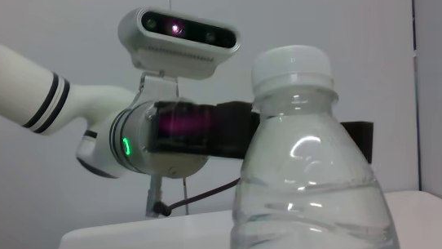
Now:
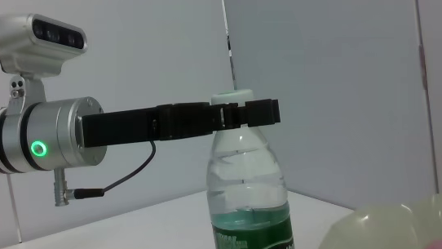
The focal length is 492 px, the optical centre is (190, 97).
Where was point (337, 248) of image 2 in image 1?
out of view
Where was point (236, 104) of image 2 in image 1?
moved
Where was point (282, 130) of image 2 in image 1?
out of view
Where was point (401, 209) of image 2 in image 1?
out of view
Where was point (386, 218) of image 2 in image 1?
out of view
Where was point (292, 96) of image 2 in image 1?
out of view
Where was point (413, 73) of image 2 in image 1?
out of view
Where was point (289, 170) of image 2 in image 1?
out of view
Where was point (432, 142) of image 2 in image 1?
out of view
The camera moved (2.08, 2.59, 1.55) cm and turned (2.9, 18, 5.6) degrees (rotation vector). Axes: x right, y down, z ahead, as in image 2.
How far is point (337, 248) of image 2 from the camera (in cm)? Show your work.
In image 1: out of view, so can't triangulate
Estimated depth: about 44.8 cm
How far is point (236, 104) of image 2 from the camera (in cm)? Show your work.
In image 1: it moved, so can't triangulate
Estimated depth: about 36.3 cm
